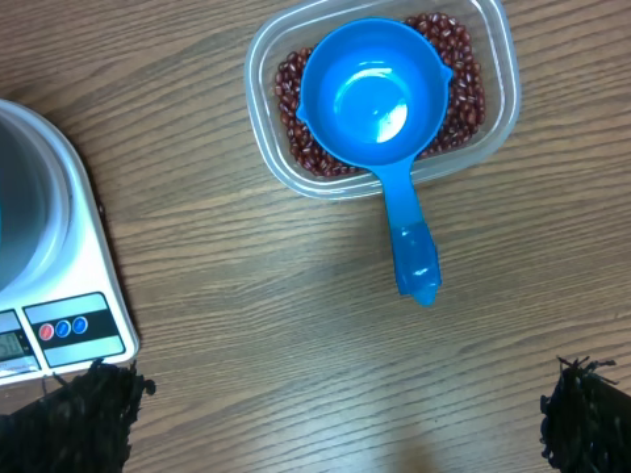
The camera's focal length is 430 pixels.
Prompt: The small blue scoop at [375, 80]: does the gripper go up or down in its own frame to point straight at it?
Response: up

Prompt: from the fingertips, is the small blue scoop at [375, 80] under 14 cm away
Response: no

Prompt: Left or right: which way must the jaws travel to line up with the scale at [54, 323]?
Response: left

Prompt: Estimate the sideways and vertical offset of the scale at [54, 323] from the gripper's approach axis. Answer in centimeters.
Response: left by 23.3 cm / down by 13.2 cm

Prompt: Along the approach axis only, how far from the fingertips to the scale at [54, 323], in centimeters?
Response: around 20.1 cm

